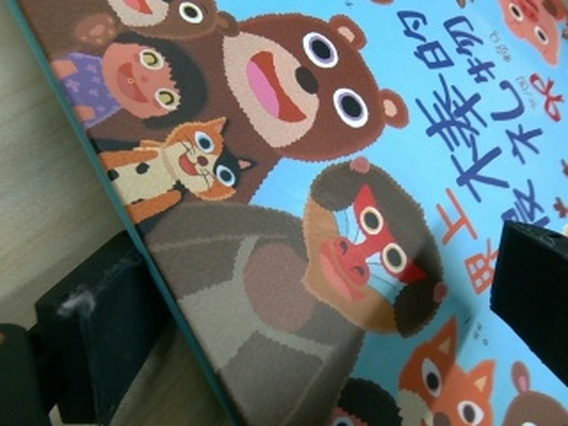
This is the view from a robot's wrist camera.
The distance from the point at [167, 309] to the cover near [350, 134] is 2 inches.
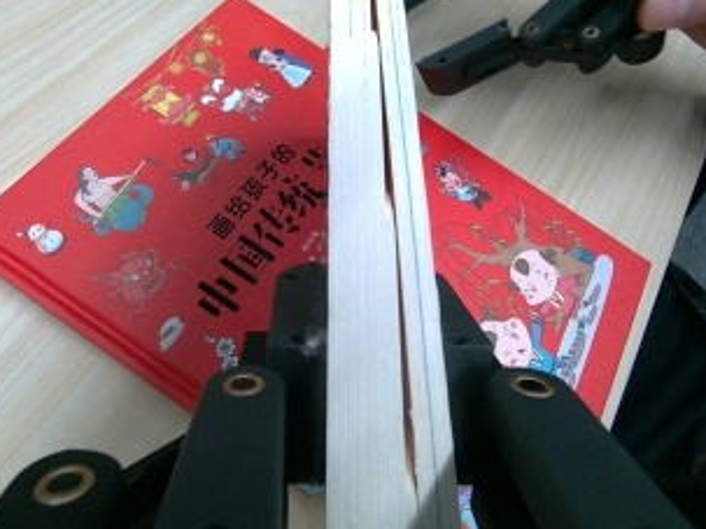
The distance from the point at [224, 322] to the point at [639, 397] is 10 inches.
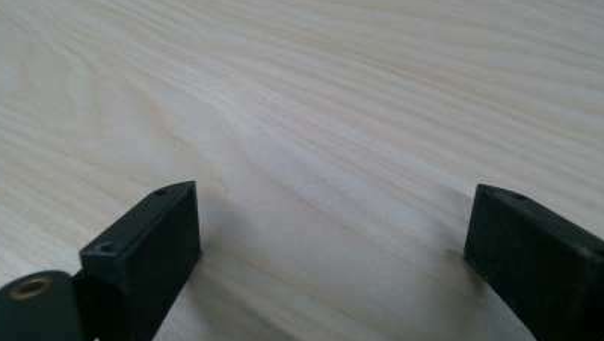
The distance from the point at [156, 89] to the bare wooden table near [320, 91] is 3 inches.
